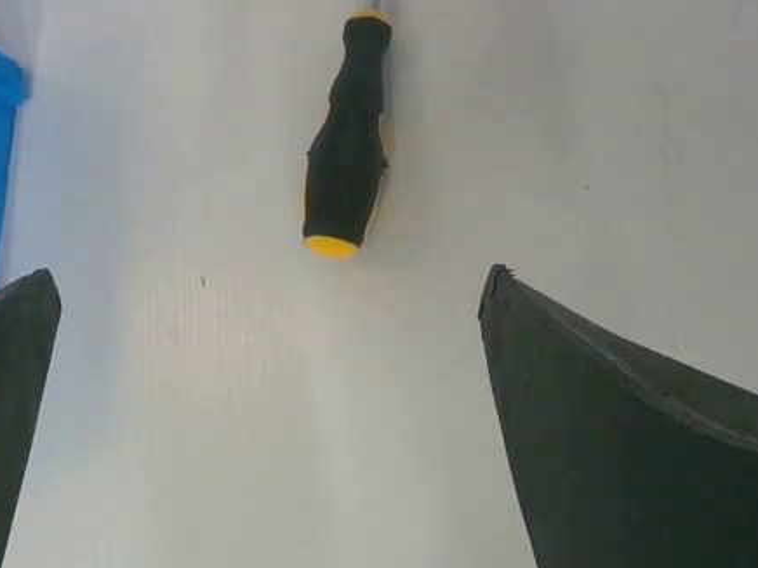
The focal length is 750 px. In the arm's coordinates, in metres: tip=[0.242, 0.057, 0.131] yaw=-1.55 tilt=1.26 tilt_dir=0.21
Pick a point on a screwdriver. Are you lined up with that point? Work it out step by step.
Screwdriver: pixel (343, 158)
Spot straight below the gripper: (458, 355)
Offset right in the image ≈ -0.030 m
Offset up in the image ≈ 0.069 m
Image right, in the arm's axes = (cos(yaw), sin(yaw)) = (cos(-1.55), sin(-1.55)) = (0.021, -1.000)
Image up, in the arm's axes = (-sin(yaw), cos(yaw)) = (1.000, 0.021)
Move = offset right × image right + offset up × image up = -0.030 × (0.021, -1.000) + 0.069 × (1.000, 0.021) = (0.068, 0.031) m
New position = tip + move = (0.242, 0.057) + (0.068, 0.031) = (0.310, 0.088) m
Distance to move = √(0.068² + 0.031²) = 0.075 m
Lined up (within 0.02 m)? 0.075 ≥ 0.02, so no
